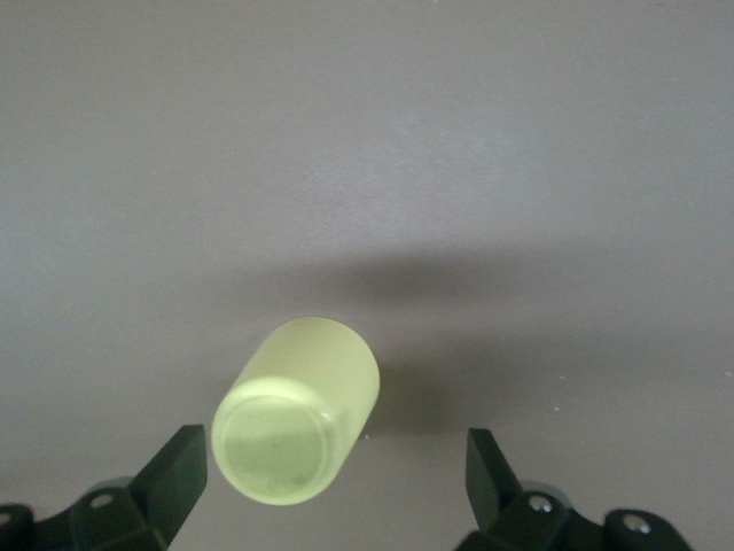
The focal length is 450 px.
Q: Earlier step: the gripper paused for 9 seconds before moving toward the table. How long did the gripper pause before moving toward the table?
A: It paused for 9 seconds.
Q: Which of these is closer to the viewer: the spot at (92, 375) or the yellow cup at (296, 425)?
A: the yellow cup at (296, 425)
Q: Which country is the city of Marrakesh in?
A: Marrakesh is in Morocco.
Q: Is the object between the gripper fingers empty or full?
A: It looks empty
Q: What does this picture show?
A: A pale yellow-green cup sits on a plain grey surface, with two black gripper fingers at the bottom of the view.
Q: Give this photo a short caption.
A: Pale yellow-green cup between gripper fingers
